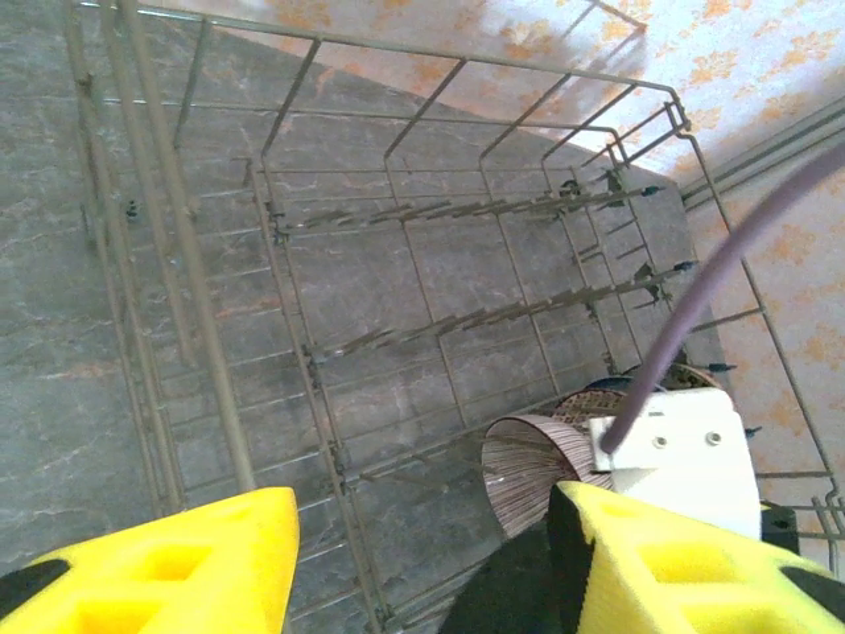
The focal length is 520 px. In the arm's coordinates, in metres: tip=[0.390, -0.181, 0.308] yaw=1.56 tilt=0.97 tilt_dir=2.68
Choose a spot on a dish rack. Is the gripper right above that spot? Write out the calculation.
Dish rack: pixel (394, 270)
Where the gripper would land: (182, 522)
Error right in the picture ≈ 0.145 m
Error up in the picture ≈ 0.213 m
Picture right, in the arm's axes = (cos(yaw), sin(yaw)) = (cos(1.56), sin(1.56)) = (0.011, 1.000)
Picture up, in the arm's axes = (-sin(yaw), cos(yaw)) = (-1.000, 0.011)
Move = error right · picture right + error up · picture up = 0.145 · (0.011, 1.000) + 0.213 · (-1.000, 0.011) = (-0.211, 0.147) m
Target = tip + move = (0.390, -0.181) + (-0.211, 0.147) = (0.179, -0.034) m
Distance to move = √((-0.211)² + 0.147²) = 0.257 m
Lined up (within 0.02 m)? 0.257 ≥ 0.02, so no
